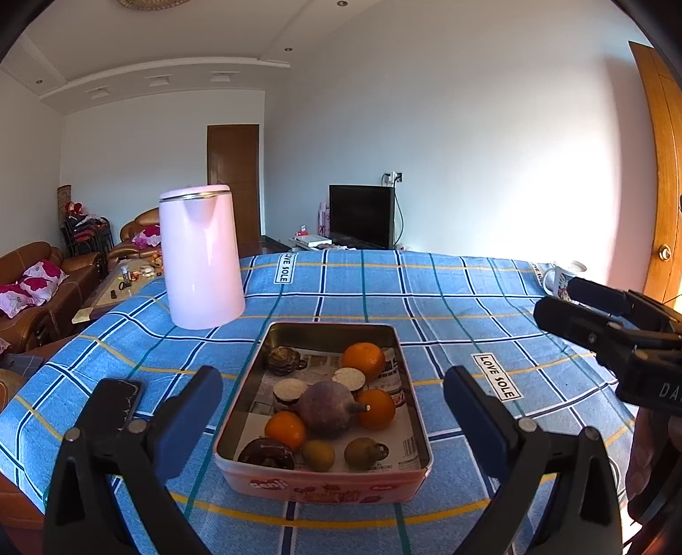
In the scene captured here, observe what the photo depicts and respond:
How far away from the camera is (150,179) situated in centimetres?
310.4

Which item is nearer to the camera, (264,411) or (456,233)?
(264,411)

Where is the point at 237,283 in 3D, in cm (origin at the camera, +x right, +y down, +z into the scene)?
(-17.3, 0.8, 42.6)

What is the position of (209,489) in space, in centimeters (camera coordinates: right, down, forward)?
(-10.0, 16.2, 14.0)

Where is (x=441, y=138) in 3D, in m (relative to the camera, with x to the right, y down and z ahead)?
(0.638, -0.878, 1.449)

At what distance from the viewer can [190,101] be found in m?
3.074

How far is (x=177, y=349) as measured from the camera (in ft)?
1.030

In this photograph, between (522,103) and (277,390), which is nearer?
(277,390)

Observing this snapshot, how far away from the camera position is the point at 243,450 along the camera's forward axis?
15.5cm

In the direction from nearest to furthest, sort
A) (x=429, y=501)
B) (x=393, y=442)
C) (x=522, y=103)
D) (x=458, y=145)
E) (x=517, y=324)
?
(x=429, y=501) → (x=393, y=442) → (x=517, y=324) → (x=522, y=103) → (x=458, y=145)

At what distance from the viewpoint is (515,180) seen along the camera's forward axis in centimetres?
113.3

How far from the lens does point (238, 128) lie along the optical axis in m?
3.738

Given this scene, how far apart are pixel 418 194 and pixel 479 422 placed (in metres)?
1.828

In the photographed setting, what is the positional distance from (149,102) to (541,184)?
15.718ft

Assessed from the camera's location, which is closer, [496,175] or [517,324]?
[517,324]

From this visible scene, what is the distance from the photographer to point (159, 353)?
29.8cm

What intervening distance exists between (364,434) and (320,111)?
3.003 metres

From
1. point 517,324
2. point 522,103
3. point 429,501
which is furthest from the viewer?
point 522,103

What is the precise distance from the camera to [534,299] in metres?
0.503

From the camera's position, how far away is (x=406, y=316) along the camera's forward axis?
43.3 cm

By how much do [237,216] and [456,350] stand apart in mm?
4455

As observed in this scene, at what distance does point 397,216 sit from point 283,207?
2.268 metres

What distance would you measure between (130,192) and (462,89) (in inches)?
166.49
